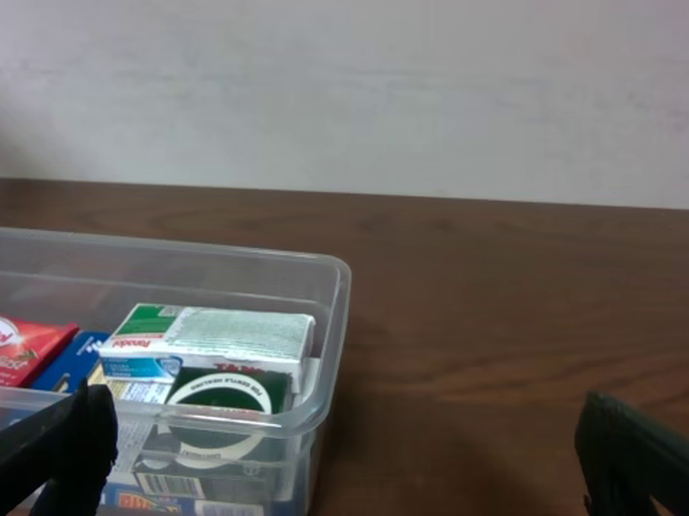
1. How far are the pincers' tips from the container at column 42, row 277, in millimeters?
301 millimeters
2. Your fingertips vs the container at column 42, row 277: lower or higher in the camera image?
lower
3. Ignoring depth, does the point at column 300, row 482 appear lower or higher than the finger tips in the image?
lower
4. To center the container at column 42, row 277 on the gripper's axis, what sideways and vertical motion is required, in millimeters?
207 millimeters to the left and 72 millimeters down
